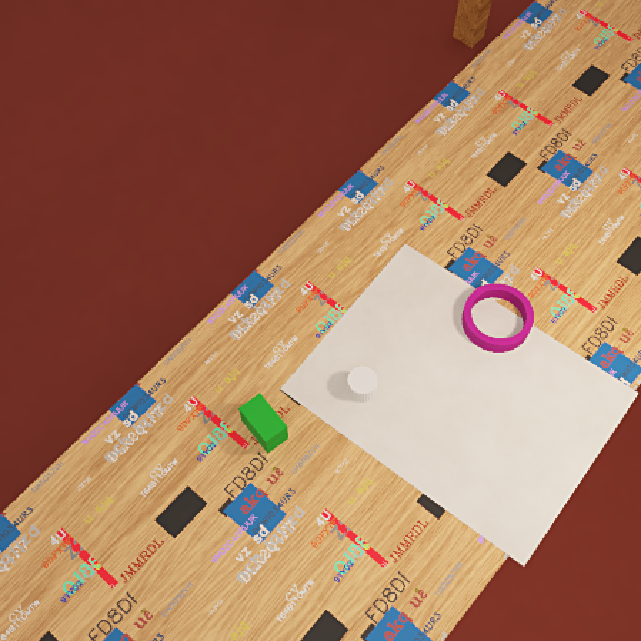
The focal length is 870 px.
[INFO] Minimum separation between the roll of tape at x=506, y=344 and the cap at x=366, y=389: 147 mm
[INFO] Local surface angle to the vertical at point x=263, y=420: 90°
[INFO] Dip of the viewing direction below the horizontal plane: 63°
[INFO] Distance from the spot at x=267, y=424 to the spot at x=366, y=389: 139 mm
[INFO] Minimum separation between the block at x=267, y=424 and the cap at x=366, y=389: 100 mm
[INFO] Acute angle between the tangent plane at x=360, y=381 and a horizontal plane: 0°
